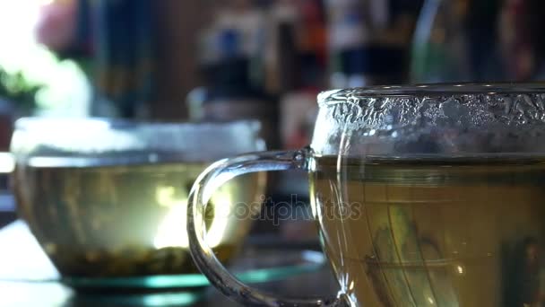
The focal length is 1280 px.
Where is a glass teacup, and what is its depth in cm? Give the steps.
Location: (127, 192)
Endpoints: (14, 192), (260, 192)
Apparent size = 260 - 14 = 246 px
Real size ≈ 9.1 cm
Distance from the camera = focal length * real size / apparent size = 1280 * 9.1 / 246 = 47.3 cm
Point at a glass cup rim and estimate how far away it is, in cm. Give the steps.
Location: (126, 124)
Endpoints: (15, 122), (259, 124)
Apparent size = sqrt((259 - 15)^2 + (124 - 122)^2) = 244 px
Real size ≈ 9.4 cm
Distance from the camera = focal length * real size / apparent size = 1280 * 9.4 / 244 = 49.3 cm
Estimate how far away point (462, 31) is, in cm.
72.1
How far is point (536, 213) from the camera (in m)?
0.370
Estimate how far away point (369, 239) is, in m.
0.384
